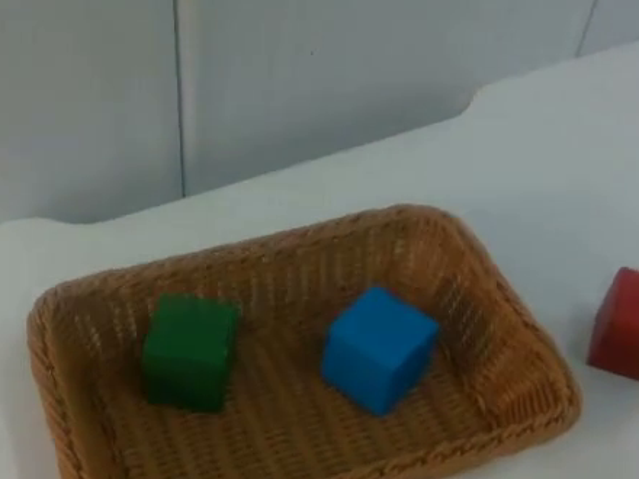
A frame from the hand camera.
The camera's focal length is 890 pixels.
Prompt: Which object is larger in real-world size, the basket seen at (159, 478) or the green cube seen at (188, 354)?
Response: The basket.

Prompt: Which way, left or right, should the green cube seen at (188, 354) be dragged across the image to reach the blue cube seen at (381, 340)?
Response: Right.

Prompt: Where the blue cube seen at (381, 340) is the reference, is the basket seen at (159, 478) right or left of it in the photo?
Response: Left.

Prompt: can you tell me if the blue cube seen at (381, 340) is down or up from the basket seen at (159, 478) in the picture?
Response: Up.

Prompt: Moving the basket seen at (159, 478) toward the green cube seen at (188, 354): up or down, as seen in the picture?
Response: Up.

